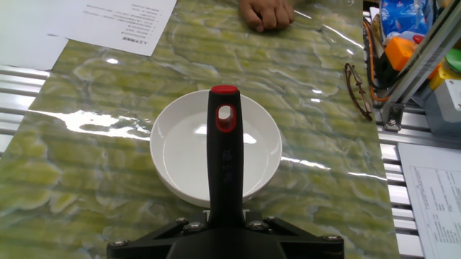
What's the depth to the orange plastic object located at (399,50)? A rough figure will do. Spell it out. Sixty-one centimetres.
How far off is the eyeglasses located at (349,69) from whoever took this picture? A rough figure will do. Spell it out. Sixty-seven centimetres.
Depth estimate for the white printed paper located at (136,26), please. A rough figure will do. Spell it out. Sixty-eight centimetres.
